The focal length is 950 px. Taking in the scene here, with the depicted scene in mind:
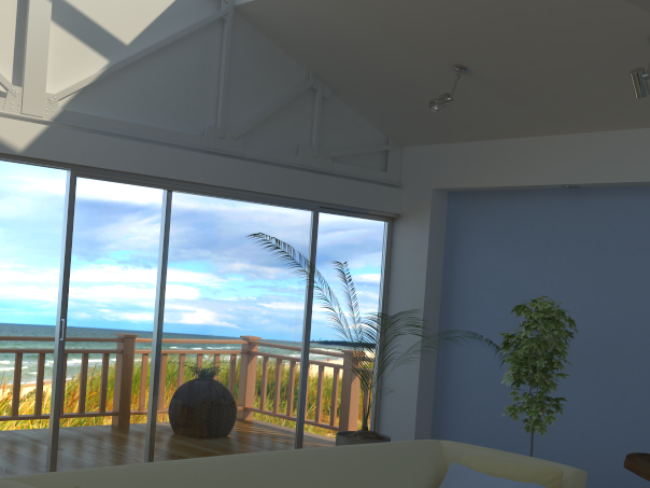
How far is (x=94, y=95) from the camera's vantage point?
6.00 m

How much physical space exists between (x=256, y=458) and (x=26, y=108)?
2819mm

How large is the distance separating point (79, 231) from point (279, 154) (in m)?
1.68

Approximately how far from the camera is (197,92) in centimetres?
653

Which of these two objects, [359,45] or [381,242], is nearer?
[359,45]

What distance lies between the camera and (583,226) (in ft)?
22.2

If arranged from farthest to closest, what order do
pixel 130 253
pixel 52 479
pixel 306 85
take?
pixel 306 85 > pixel 130 253 > pixel 52 479

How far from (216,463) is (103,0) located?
11.3ft

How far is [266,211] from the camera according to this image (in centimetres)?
691

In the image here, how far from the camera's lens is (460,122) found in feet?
23.3

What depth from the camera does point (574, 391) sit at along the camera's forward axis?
6709mm

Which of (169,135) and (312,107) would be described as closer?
(169,135)

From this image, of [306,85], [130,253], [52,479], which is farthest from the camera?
[306,85]

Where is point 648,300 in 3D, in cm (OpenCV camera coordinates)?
(217, 38, 636)

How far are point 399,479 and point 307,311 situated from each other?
299cm

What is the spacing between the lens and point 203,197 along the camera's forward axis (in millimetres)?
6543

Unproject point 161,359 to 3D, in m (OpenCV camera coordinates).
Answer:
(-1.08, 0.77, 6.33)

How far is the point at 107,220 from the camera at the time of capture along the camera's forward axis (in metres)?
6.04

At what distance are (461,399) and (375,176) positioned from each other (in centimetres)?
189

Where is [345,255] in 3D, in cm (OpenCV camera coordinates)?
(17, 10, 754)

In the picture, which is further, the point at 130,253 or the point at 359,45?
the point at 359,45

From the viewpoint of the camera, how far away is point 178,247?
21.0 ft

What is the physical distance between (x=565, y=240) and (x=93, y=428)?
352 cm
